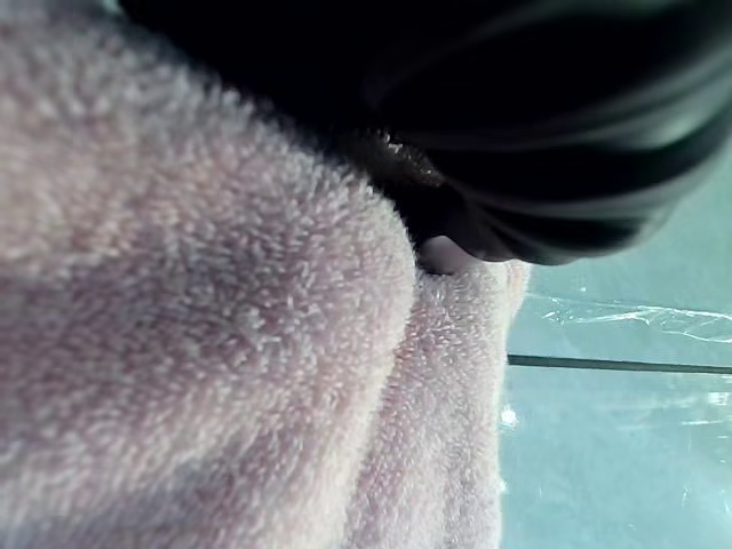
Input: Find a pink towel. Give the pixel, then the depth in cm. If something is missing from the image, reply 'N/A'.
Output: (206, 342), 7.8 cm
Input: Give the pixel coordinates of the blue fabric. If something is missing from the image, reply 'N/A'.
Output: N/A
Input: What's the depth of the spot at (211, 88) in this frame?
Output: 7.3 cm.
